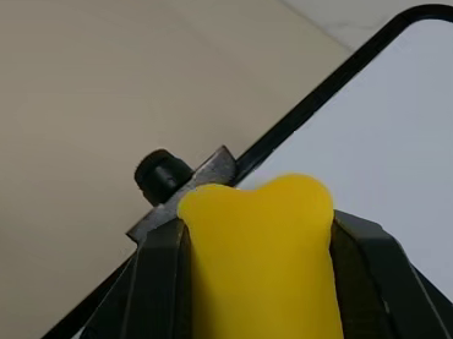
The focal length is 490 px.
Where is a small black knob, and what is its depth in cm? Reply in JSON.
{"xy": [159, 176], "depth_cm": 12.4}
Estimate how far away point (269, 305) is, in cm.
8.9
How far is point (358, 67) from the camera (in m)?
0.134
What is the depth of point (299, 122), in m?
0.129
